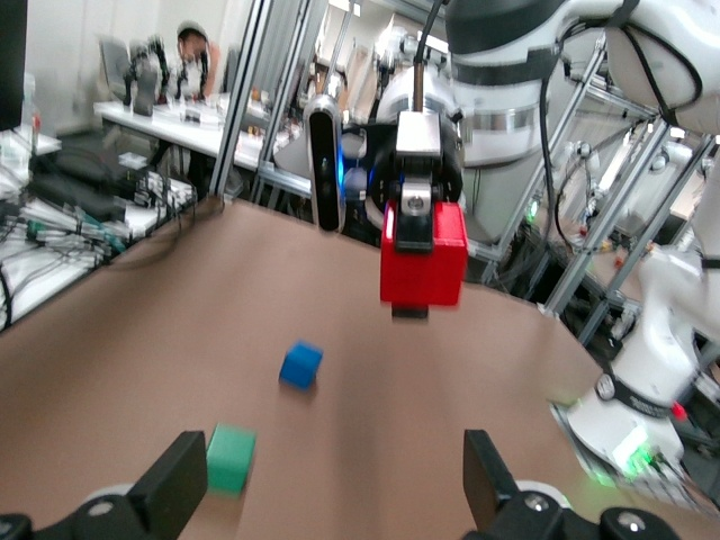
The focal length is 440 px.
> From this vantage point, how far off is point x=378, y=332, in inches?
Around 37.2 in.
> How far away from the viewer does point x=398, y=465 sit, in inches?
Around 24.4 in.
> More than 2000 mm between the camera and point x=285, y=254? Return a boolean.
False
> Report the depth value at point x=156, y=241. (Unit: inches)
Around 37.6 in.
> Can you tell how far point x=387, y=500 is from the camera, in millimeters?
Around 558 mm.
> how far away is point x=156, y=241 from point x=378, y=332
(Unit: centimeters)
Around 52.6 cm.
